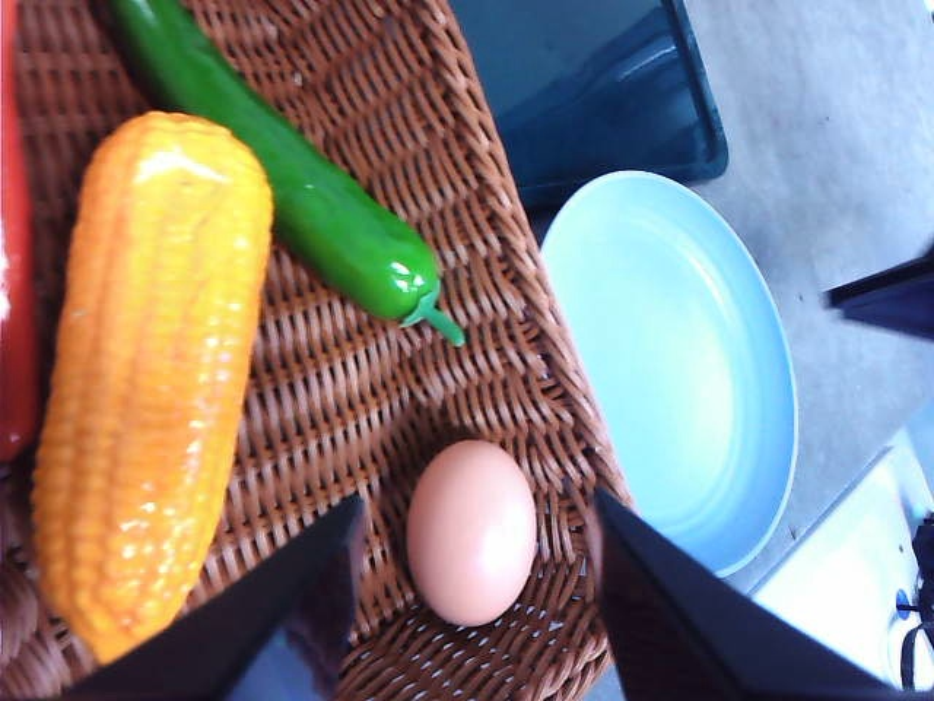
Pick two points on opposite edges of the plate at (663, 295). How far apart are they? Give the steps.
Physical size: about 20.7 cm
Edges: (616, 172), (760, 549)
Apparent size = sqrt((760 - 616)^2 + (549 - 172)^2) = 404 px
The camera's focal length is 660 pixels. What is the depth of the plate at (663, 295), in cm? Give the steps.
Distance = focal length * physical size / apparent size = 660 * 20.7 / 404 = 33.8 cm
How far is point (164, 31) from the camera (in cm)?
19.2
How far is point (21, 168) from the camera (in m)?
0.165
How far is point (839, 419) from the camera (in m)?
0.472
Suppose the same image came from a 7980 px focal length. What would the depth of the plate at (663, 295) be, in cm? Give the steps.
Distance = focal length * physical size / apparent size = 7980 * 20.7 / 404 = 408.9 cm
